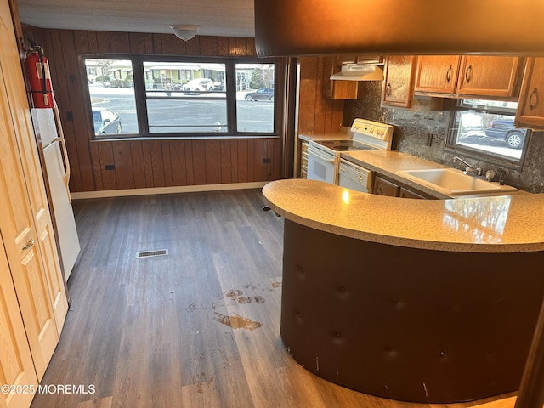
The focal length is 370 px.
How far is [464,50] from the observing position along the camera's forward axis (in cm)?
34

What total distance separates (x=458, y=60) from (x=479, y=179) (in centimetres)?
93

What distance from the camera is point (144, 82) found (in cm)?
526

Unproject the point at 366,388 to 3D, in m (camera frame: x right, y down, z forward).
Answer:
(0.52, 1.01, 2.05)

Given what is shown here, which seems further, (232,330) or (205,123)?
(205,123)

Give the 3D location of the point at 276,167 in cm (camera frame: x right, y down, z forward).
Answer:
(8, -60, 600)

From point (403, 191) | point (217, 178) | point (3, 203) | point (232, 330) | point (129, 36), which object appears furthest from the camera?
point (217, 178)

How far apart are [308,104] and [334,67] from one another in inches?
22.3

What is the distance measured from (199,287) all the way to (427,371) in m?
1.87

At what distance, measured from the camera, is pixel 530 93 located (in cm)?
216

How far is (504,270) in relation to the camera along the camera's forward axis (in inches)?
68.7

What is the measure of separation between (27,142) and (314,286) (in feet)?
6.27

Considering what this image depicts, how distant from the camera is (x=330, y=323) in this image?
2027mm

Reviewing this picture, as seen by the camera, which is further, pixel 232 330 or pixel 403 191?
pixel 403 191

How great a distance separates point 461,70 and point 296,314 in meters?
2.13

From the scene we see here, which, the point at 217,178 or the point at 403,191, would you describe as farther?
the point at 217,178

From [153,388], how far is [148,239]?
2.21 metres

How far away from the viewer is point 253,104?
5746 millimetres

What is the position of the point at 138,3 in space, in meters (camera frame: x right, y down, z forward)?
(-1.02, -1.53, 2.85)

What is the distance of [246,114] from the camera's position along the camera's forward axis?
227 inches

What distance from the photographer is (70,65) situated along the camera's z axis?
191 inches

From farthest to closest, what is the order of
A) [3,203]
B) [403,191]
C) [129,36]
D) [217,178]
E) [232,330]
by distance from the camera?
[217,178] → [129,36] → [403,191] → [232,330] → [3,203]

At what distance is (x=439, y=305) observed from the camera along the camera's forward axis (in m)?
1.81
